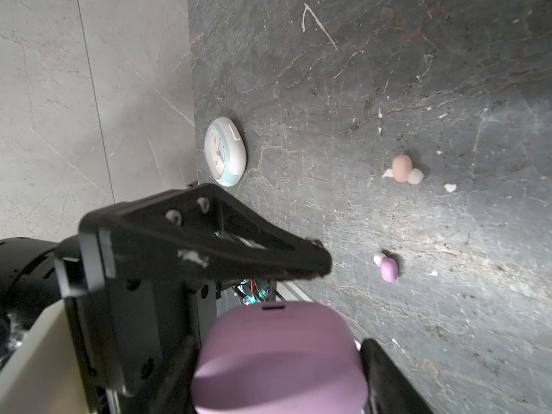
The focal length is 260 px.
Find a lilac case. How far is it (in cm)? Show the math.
Pixel: (276, 343)
Edges: (196, 367), (363, 367)
Size in pixels = 363 - 196 = 167 px
True size ~ 5.3 cm
Depth = focal length * true size / size in pixels = 260 * 5.3 / 167 = 8.3 cm
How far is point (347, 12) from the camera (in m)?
0.246
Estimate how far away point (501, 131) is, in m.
0.173
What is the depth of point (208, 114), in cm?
52.4
